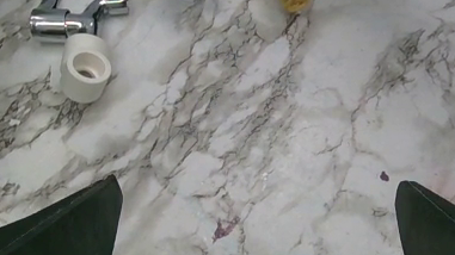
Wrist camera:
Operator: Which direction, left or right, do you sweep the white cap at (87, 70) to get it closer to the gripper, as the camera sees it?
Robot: right
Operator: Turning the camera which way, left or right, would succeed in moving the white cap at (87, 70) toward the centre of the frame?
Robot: left
